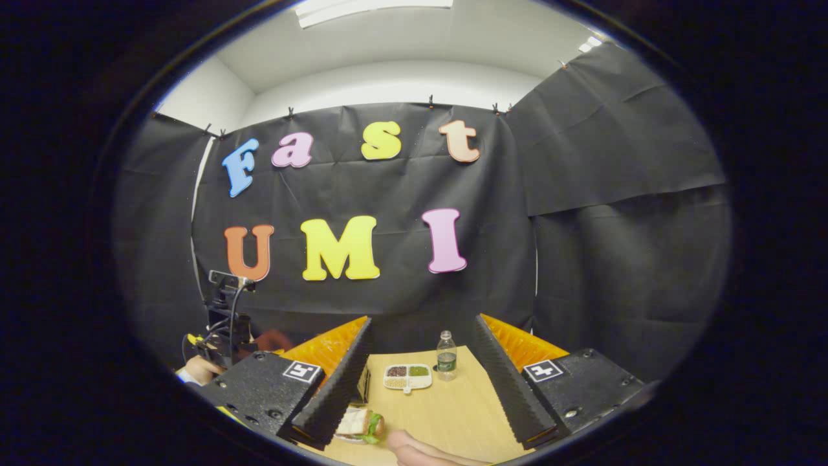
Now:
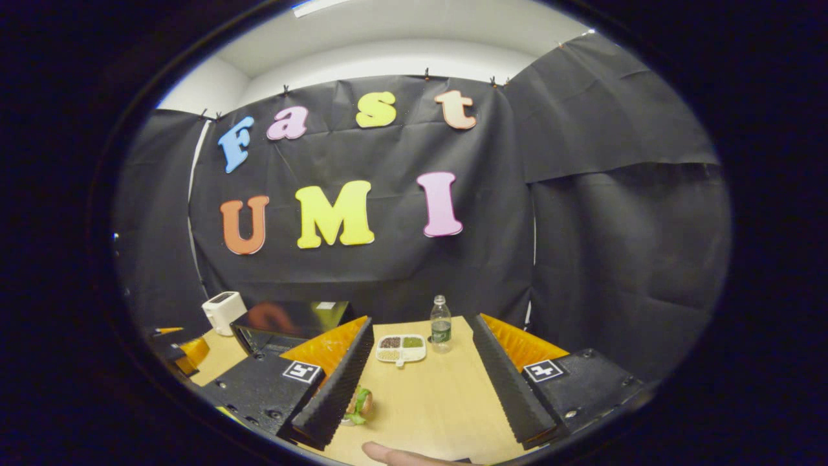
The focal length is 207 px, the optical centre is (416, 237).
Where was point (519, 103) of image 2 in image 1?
[521, 132]
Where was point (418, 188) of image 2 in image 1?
[423, 224]
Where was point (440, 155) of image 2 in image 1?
[444, 190]
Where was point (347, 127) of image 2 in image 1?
[352, 158]
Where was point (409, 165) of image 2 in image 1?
[414, 200]
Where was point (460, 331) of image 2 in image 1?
[464, 360]
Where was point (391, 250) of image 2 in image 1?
[396, 285]
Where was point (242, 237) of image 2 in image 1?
[246, 264]
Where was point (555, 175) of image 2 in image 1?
[558, 209]
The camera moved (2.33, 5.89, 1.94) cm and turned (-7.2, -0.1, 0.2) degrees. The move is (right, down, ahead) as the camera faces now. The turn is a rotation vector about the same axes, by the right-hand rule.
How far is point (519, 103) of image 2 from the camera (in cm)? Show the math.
Same point in image 1: (521, 132)
Lens distortion: too large to triangulate
Depth ~ 78.9 cm
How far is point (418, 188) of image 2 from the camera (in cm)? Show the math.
Same point in image 1: (423, 224)
Lens distortion: too large to triangulate
Depth ~ 88.8 cm
